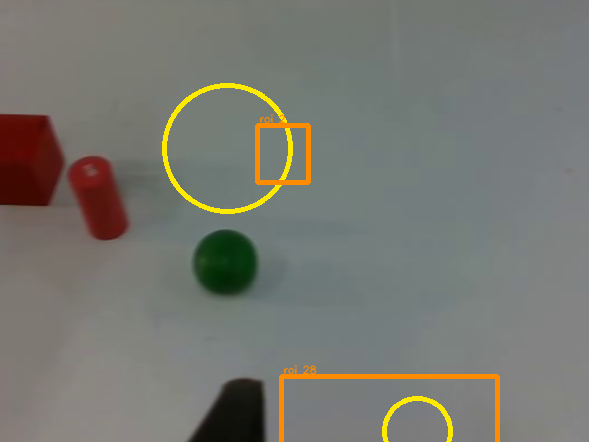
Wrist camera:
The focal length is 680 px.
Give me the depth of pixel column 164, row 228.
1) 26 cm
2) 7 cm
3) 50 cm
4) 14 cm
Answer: 3
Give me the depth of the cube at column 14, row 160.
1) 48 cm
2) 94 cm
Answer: 1
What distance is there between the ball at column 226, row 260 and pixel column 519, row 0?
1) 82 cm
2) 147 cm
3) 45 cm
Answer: 3
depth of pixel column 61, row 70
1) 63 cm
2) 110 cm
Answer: 1
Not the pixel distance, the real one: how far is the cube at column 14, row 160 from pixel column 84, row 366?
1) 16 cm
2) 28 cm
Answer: 1
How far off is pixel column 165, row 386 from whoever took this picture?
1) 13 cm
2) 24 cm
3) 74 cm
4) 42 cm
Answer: 4
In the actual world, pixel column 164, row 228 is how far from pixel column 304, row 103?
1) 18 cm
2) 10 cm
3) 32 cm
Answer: 1
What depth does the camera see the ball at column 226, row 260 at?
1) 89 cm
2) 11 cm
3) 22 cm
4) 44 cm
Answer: 4
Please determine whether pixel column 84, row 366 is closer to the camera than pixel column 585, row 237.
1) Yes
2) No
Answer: 1
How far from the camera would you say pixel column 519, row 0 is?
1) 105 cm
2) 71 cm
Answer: 2
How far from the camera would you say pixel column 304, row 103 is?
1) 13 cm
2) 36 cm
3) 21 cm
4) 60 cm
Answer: 4
